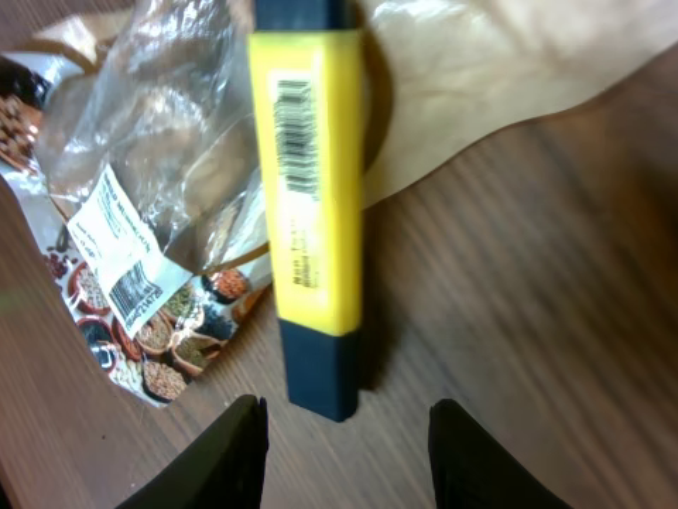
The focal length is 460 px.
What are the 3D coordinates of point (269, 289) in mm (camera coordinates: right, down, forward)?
(-25, 12, 165)

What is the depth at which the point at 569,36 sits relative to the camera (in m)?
0.104

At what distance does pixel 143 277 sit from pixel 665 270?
0.497 ft

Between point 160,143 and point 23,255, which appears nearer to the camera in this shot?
point 160,143

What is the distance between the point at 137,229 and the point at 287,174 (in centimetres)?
6.7

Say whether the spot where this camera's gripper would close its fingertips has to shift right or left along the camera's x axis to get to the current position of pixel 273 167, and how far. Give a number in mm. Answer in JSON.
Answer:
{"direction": "left", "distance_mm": 19}

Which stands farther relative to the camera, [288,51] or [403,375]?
[403,375]

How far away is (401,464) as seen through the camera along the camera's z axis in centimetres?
14.6

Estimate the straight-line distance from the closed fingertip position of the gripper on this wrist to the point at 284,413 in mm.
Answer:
80

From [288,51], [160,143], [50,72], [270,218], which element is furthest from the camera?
[50,72]

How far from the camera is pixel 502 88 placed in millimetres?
115

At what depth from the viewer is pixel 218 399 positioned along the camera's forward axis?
184mm

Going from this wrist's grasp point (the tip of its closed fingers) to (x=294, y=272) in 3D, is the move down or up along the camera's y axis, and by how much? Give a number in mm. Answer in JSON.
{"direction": "up", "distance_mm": 30}

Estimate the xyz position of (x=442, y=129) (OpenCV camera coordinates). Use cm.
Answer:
(2.9, -3.4, 12.5)

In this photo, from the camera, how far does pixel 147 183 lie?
0.148 metres

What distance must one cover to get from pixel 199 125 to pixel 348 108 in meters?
0.056

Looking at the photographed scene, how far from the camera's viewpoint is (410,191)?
0.134 meters

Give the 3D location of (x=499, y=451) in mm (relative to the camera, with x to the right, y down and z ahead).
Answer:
(24, 30, 68)

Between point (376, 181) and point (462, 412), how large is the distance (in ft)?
0.248

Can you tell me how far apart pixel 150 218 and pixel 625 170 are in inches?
5.37

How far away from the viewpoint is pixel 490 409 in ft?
0.425

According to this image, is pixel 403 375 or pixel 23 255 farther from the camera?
pixel 23 255

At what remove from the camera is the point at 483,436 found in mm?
73

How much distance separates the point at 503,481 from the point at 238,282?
10.9 cm

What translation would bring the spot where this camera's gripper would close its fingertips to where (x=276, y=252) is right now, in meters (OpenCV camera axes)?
(-0.020, -0.035, 0.032)

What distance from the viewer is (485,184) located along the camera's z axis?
123 mm

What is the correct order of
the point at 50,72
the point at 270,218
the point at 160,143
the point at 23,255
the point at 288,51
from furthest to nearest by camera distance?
the point at 23,255
the point at 50,72
the point at 160,143
the point at 270,218
the point at 288,51
